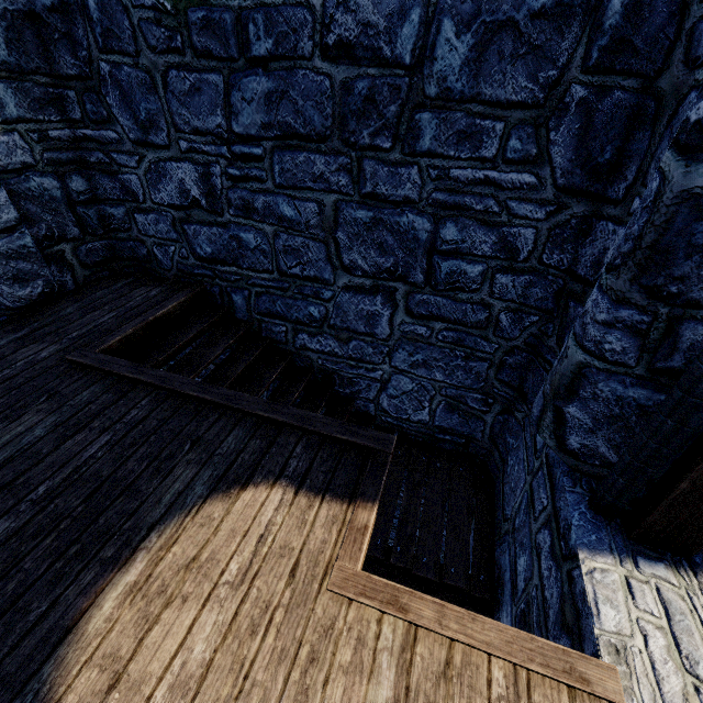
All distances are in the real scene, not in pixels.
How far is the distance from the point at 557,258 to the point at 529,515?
2447 millimetres

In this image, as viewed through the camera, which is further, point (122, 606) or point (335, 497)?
point (335, 497)

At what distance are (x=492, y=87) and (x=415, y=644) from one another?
13.0 ft

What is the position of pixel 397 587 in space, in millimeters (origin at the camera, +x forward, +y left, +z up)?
(2010, -261, -1347)

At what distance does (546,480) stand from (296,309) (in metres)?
3.43

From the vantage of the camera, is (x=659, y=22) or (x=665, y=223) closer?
(x=665, y=223)

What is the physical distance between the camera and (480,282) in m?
3.81

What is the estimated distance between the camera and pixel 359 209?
3.79m

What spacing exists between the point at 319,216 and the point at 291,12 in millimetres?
1703

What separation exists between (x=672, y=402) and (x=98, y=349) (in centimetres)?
472

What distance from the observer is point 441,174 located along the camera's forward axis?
337 centimetres

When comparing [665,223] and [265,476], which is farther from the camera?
[265,476]

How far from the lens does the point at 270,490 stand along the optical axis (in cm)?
252

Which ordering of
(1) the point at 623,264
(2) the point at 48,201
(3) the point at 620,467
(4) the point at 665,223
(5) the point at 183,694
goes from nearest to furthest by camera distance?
(5) the point at 183,694
(4) the point at 665,223
(1) the point at 623,264
(3) the point at 620,467
(2) the point at 48,201

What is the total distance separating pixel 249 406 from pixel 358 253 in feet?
6.98

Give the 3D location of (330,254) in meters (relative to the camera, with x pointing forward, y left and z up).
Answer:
(4.18, 0.25, 1.15)

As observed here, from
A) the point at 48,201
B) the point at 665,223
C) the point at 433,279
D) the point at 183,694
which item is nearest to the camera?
the point at 183,694

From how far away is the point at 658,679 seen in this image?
1788 millimetres

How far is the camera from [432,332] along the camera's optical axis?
431 centimetres

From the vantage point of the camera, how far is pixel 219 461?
8.76 feet

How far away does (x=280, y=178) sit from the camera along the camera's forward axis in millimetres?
3873

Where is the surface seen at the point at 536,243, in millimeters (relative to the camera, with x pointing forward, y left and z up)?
(3438, -1810, 1058)

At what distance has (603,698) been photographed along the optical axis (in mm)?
1683
